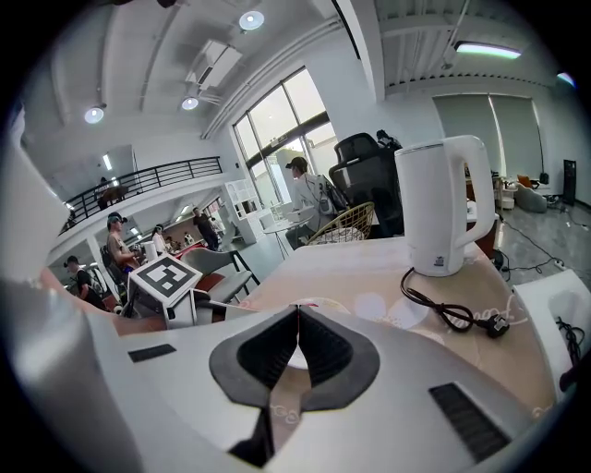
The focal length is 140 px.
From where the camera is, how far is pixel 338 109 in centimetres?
259.6

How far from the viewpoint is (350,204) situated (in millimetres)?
1173

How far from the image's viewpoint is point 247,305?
1.179ft

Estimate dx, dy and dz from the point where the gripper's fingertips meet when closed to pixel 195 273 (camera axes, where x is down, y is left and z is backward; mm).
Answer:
(-7, 120, -40)

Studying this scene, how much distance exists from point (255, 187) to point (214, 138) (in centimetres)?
296.8

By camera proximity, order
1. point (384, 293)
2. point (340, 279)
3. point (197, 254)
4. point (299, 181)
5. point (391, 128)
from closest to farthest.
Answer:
1. point (384, 293)
2. point (340, 279)
3. point (197, 254)
4. point (299, 181)
5. point (391, 128)

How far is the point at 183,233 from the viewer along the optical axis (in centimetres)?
557.3

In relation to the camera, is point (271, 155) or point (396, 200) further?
point (271, 155)

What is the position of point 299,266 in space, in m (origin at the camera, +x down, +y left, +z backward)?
(0.103, -0.005, -0.475)

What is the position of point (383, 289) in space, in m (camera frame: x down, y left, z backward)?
(0.111, -0.179, -0.256)

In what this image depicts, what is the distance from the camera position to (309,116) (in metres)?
3.267

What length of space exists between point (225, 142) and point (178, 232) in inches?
180.62

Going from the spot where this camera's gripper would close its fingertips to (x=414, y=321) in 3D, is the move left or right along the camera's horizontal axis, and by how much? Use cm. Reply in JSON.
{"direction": "right", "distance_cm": 19.4}

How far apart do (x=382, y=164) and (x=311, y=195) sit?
682mm

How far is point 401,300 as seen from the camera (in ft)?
0.697

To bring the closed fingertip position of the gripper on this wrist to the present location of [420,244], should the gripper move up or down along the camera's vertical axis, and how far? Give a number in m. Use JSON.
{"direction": "up", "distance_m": 0.038}

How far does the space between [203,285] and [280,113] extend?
198.27 inches

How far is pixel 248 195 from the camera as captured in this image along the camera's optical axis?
4198 millimetres

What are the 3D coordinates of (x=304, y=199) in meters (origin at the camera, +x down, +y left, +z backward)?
(-0.371, -0.059, -1.340)

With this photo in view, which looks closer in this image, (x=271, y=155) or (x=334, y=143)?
(x=334, y=143)

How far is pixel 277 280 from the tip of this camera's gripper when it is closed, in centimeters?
34.9

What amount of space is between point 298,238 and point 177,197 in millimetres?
4741

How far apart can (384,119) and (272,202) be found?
4.228 m

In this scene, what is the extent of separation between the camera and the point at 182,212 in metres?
5.464

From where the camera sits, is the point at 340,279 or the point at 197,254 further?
the point at 197,254

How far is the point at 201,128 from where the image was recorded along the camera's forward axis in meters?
4.268

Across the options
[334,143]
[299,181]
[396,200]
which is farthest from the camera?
[334,143]
